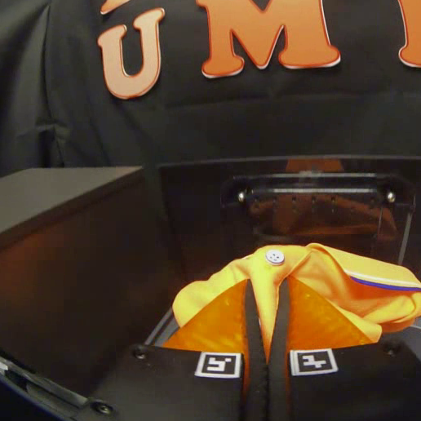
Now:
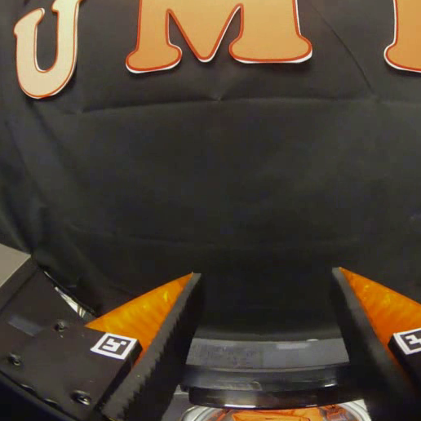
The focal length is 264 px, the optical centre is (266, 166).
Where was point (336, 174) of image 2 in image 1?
[371, 154]
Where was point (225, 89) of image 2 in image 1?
[278, 88]
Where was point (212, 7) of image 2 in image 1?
[263, 27]
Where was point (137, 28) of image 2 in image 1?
[208, 44]
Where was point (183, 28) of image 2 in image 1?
[244, 43]
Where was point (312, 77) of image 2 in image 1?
[343, 77]
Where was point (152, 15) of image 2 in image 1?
[219, 33]
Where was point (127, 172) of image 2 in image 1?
[202, 156]
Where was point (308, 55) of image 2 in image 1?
[338, 59]
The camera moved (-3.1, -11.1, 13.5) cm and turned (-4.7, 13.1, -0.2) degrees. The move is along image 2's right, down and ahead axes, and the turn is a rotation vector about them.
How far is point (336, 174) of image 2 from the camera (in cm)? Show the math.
Same point in image 1: (371, 154)
Lens distortion: too large to triangulate
Depth ≈ 55.3 cm
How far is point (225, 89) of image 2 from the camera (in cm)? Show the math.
Same point in image 1: (278, 88)
Lens distortion: too large to triangulate
Depth ≈ 48.6 cm
